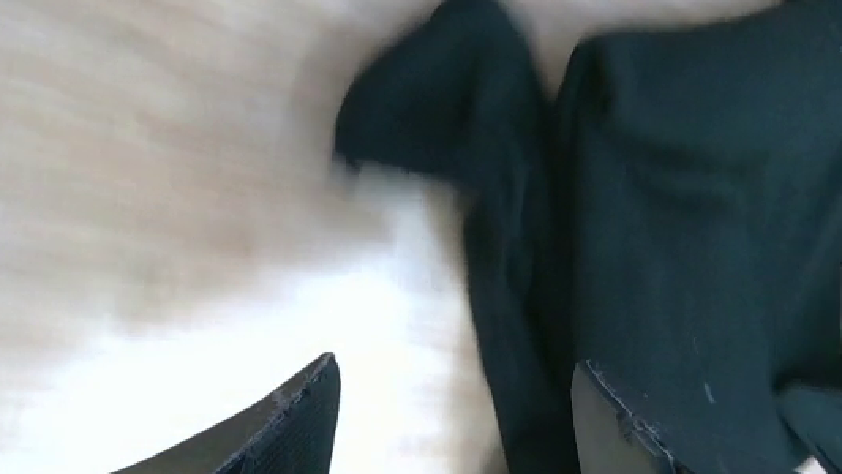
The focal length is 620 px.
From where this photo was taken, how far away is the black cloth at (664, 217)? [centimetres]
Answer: around 23.0 centimeters
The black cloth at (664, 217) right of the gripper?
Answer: yes
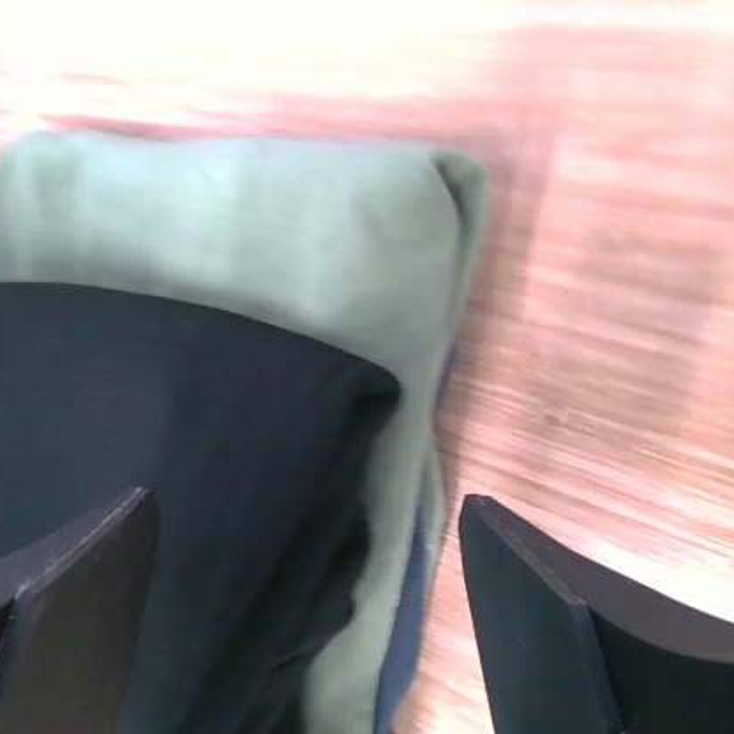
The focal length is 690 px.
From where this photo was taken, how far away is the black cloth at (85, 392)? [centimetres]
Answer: around 19.6 centimeters
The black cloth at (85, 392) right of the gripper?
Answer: no
